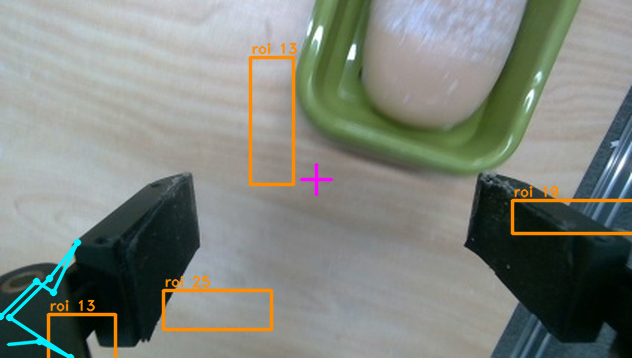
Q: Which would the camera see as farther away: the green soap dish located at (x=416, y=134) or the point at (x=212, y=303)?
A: The point at (x=212, y=303), by depth.
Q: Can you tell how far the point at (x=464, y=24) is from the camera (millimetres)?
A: The camera is 116 millimeters from the point at (x=464, y=24).
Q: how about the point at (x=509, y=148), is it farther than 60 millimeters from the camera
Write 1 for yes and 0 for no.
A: 1
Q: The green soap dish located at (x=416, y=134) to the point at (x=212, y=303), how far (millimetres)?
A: Just about 140 millimeters.
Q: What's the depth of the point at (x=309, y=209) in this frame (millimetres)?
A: 165 millimeters from the camera.
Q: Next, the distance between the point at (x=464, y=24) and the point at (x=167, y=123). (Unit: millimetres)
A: Straight line: 136 millimeters.
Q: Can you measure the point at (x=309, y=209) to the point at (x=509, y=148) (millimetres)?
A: They're about 92 millimeters apart.
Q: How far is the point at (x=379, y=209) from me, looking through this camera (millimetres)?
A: I'd estimate 164 millimeters.
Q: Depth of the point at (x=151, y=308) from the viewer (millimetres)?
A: About 72 millimeters from the camera.
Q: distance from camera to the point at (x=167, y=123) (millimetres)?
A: Roughly 158 millimeters.
